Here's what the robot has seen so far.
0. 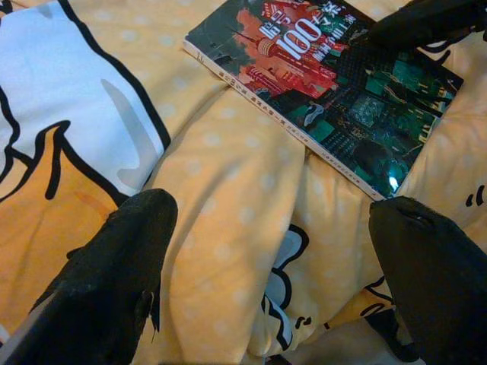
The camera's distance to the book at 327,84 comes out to 256 millimetres.
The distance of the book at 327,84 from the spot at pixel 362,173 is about 79 millimetres.
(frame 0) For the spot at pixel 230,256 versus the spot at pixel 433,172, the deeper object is the spot at pixel 433,172.
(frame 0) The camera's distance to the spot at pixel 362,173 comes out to 241 millimetres.
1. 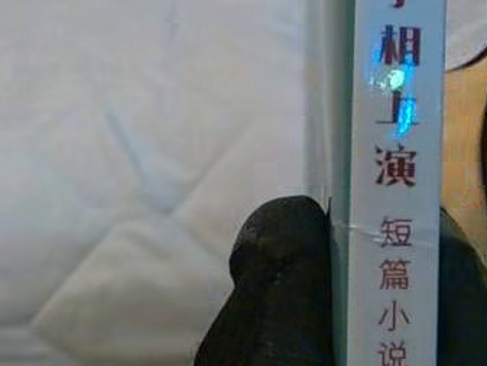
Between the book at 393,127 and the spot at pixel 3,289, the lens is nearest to the book at 393,127.
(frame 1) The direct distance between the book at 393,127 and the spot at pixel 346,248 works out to 13 millimetres.
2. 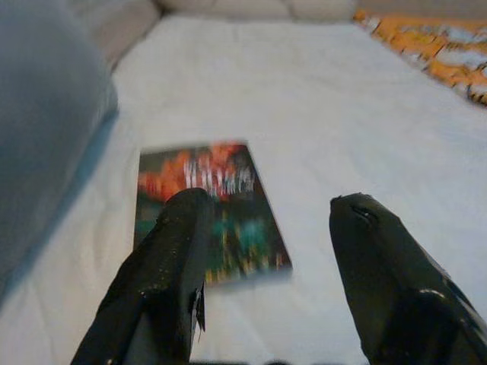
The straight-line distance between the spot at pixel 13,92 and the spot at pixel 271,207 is 258 millimetres.
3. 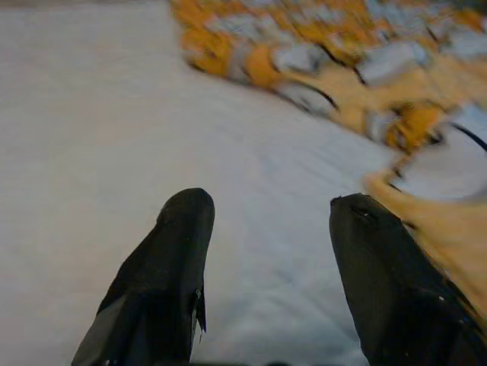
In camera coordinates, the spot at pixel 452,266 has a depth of 293 millimetres.
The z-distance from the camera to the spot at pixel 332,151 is 425 millimetres.
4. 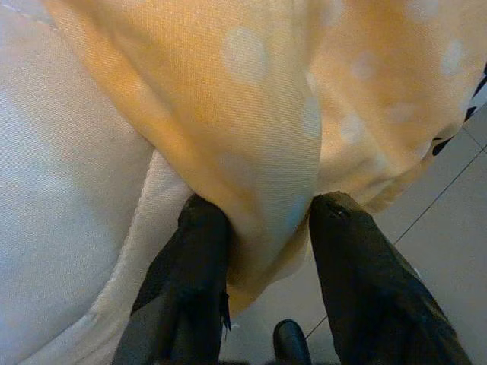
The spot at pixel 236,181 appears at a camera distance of 75 millimetres.
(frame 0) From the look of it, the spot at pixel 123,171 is 199 millimetres from the camera.
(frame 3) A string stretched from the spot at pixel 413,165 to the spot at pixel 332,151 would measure 103 millimetres.
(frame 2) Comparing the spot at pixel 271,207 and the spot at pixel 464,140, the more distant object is the spot at pixel 464,140.
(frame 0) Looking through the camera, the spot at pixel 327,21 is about 274 millimetres away.
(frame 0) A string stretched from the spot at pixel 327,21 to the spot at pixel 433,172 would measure 160 millimetres.
